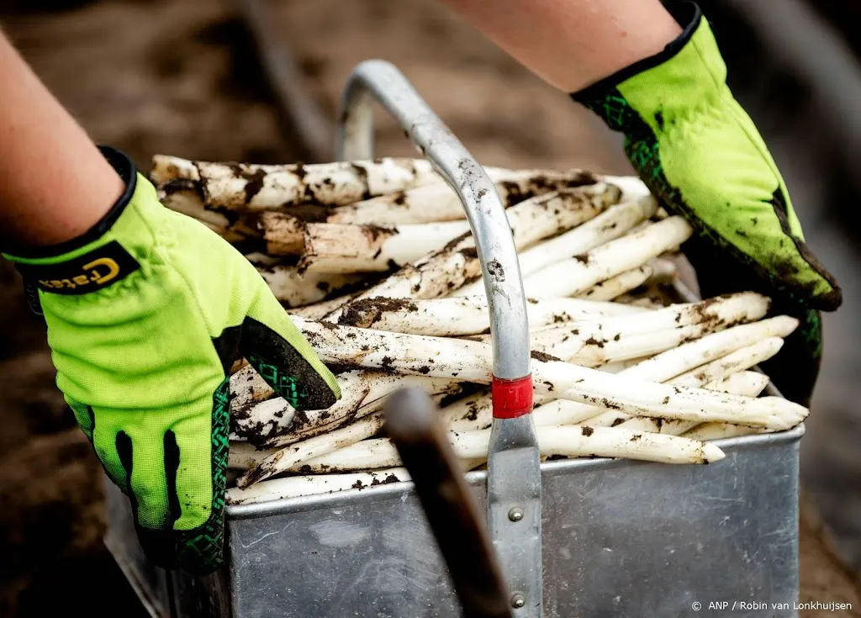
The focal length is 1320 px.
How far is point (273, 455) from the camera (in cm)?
58.9
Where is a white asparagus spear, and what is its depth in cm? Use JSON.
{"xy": [543, 376], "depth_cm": 59.7}
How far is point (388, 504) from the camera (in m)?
0.586
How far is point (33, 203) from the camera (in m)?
0.503
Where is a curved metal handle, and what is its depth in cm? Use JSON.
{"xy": [465, 187], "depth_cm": 57.5}
